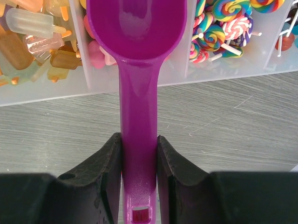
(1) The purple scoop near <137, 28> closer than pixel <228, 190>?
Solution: no
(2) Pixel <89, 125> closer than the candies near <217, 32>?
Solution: no
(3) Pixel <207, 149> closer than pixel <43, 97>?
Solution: no
